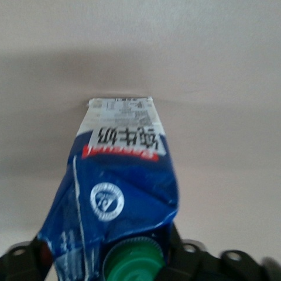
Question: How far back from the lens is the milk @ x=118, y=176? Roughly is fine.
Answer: Approximately 5 inches.

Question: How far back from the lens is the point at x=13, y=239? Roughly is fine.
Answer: Approximately 14 inches.

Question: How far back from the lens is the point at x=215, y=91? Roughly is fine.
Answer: Approximately 11 inches.

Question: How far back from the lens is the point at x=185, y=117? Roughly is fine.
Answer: Approximately 11 inches.

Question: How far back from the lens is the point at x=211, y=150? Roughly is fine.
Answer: Approximately 12 inches.

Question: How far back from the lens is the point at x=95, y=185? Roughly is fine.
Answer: Approximately 4 inches.

